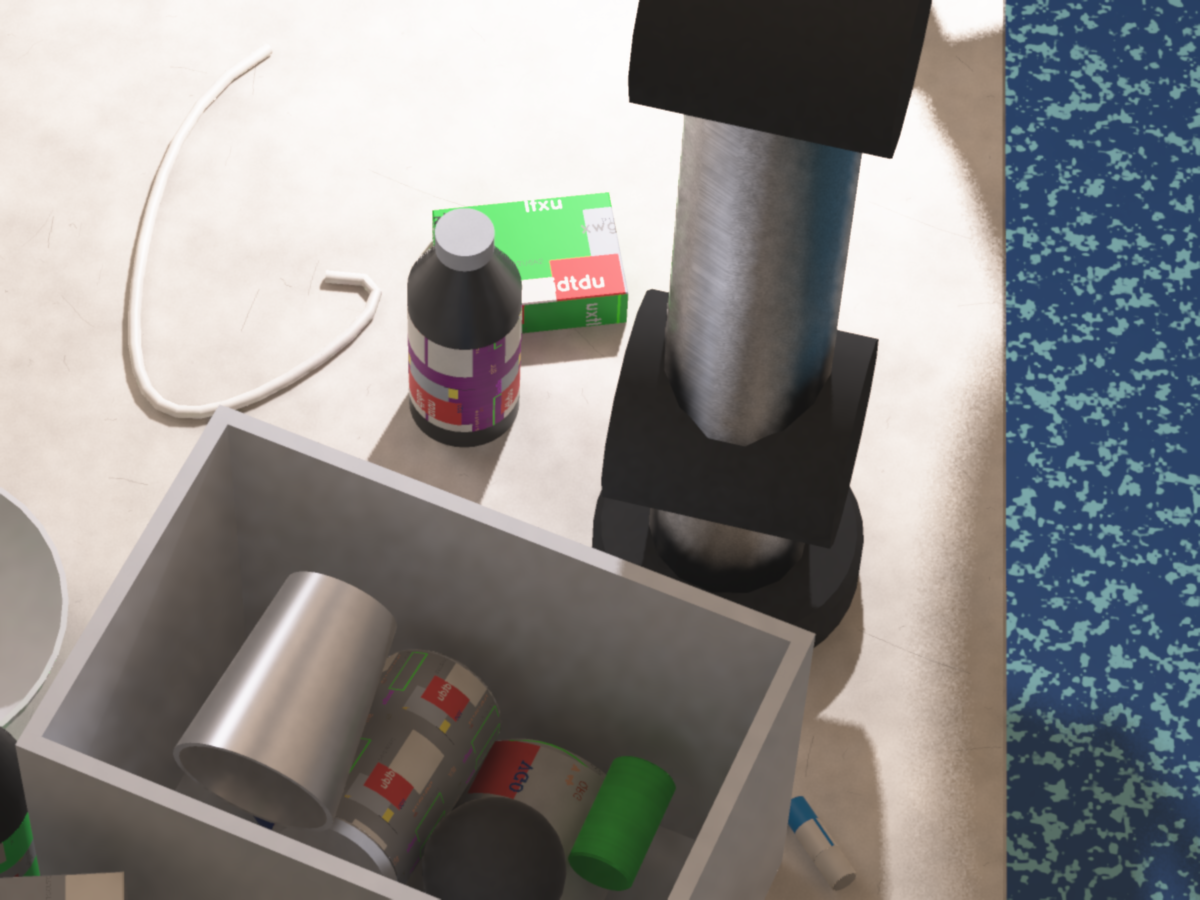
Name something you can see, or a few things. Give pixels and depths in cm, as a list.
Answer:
- bottle (464,334): 200.8 cm
- battery (820,844): 195.3 cm

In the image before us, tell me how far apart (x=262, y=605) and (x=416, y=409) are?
177 millimetres

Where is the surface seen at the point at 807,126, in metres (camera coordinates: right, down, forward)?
(0.088, -0.138, 1.681)

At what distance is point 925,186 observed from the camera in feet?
7.219

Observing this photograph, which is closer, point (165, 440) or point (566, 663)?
point (566, 663)

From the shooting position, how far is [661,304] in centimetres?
192.6

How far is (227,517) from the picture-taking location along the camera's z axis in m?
1.887

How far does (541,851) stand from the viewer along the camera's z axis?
1794 millimetres

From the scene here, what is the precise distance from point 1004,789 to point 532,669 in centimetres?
26.3

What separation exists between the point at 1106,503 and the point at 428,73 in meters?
0.940

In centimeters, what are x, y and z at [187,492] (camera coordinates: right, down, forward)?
(-19.0, 2.0, 181.3)

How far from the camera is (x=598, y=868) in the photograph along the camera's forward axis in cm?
185.2

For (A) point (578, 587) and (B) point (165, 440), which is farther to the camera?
(B) point (165, 440)

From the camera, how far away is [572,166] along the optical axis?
2.201 m

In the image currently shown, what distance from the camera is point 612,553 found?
201.9cm

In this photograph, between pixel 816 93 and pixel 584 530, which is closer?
pixel 816 93

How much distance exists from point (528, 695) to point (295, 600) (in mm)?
173

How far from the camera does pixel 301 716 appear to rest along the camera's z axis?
175.7cm
